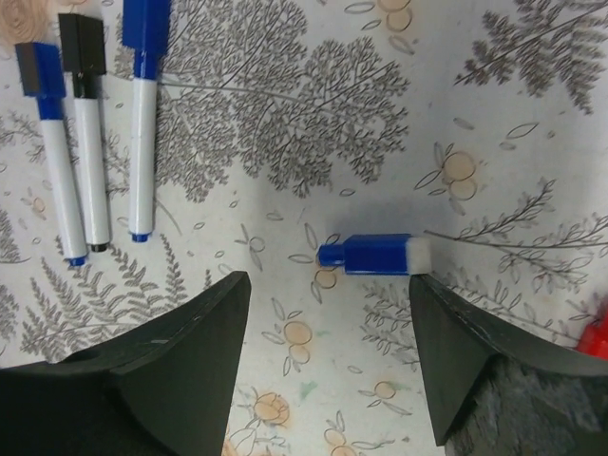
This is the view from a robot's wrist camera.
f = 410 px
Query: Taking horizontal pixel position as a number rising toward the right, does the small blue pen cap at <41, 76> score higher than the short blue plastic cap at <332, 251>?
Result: no
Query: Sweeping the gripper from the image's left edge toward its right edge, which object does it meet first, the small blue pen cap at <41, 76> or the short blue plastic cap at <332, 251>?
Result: the small blue pen cap
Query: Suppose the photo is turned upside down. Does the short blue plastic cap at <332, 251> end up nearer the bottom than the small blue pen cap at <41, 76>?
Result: no
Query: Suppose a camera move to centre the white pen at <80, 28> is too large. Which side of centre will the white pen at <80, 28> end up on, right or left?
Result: right
